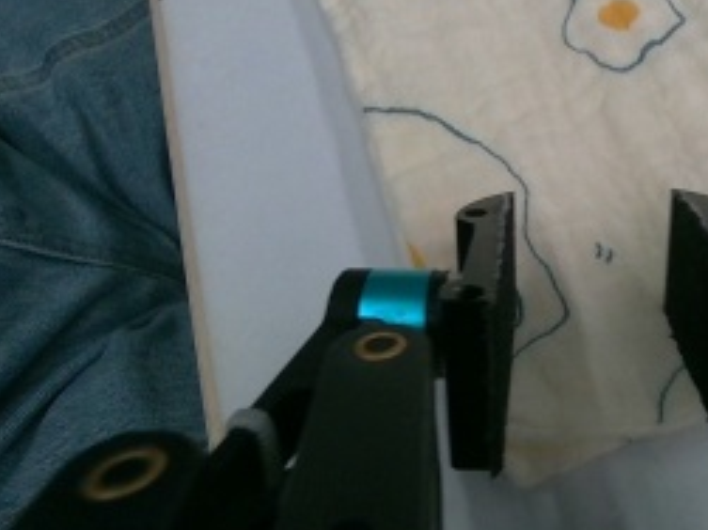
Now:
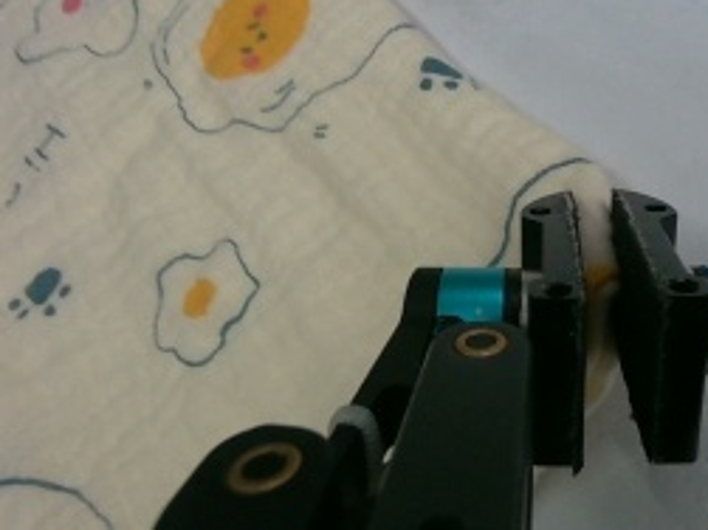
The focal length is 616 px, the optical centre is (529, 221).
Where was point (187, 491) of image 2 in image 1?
on the gripper
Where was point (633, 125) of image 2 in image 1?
out of view
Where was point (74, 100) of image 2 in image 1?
out of view
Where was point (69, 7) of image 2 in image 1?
out of view
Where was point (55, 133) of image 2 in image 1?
out of view
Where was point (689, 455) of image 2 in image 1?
on the gripper
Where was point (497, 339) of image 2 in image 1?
on the gripper
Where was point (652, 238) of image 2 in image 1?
on the gripper
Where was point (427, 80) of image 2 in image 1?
out of view
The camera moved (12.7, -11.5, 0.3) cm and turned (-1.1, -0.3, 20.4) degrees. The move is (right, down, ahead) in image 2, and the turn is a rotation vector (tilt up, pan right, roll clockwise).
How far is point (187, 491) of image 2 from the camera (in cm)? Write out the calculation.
In image 1: it moves with the camera, so can't triangulate
Depth by eye ≈ 5.2 cm
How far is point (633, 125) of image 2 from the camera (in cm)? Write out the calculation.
In image 1: out of view, so can't triangulate
Depth by eye ≈ 13.4 cm
